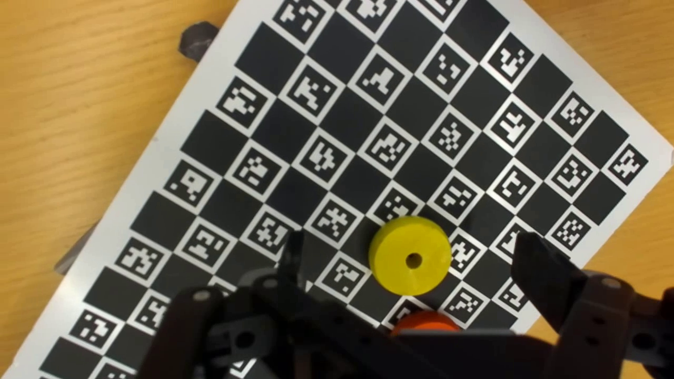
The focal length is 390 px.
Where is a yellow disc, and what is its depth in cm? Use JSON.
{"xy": [410, 250], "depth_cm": 16.9}
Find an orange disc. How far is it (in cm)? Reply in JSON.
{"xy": [427, 320], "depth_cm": 18.1}
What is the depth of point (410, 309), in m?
0.189
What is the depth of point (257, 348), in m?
0.115
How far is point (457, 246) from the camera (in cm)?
18.2
